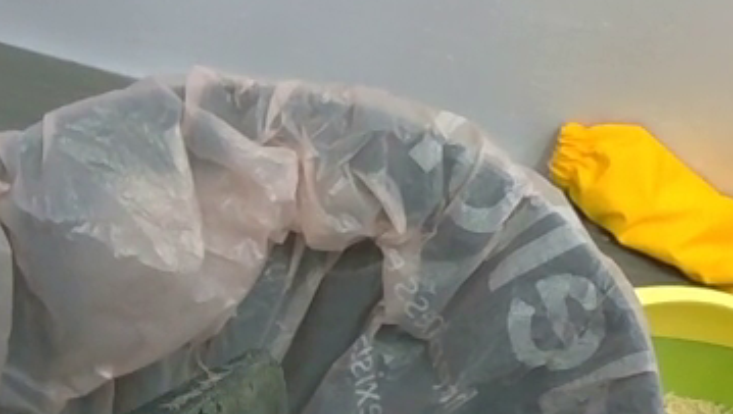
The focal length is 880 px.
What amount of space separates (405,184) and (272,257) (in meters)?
0.058

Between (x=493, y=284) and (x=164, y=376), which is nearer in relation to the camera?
(x=493, y=284)

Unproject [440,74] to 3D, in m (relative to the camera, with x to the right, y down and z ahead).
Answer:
(0.062, -0.108, 0.733)

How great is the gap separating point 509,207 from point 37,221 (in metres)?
0.154

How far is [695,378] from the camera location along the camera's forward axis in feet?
1.912

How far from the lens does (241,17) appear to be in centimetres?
71.0

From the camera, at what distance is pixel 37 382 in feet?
1.044

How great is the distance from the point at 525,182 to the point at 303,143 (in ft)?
0.271

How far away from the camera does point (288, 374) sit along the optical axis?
1.220 ft

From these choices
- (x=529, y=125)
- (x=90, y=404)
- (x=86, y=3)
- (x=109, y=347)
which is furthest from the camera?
(x=529, y=125)

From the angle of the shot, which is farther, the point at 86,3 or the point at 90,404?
the point at 86,3

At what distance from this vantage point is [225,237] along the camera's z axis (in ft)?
0.986

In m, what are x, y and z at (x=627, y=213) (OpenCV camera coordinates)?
(0.221, 0.004, 0.727)

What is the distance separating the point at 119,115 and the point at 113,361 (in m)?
0.084

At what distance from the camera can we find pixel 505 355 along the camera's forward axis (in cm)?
32.0

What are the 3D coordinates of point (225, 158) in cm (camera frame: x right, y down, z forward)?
(-4.3, -1.5, 30.0)

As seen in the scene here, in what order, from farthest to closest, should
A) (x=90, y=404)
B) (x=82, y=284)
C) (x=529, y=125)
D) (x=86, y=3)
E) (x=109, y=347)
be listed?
(x=529, y=125) → (x=86, y=3) → (x=90, y=404) → (x=109, y=347) → (x=82, y=284)

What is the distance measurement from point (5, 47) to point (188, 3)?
0.133 m

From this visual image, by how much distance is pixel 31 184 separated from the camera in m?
0.275

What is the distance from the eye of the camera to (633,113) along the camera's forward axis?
74.4 cm

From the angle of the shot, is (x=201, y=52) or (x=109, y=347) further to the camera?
(x=201, y=52)

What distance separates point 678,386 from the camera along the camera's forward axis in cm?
58.8

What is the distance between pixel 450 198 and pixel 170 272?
0.103 metres
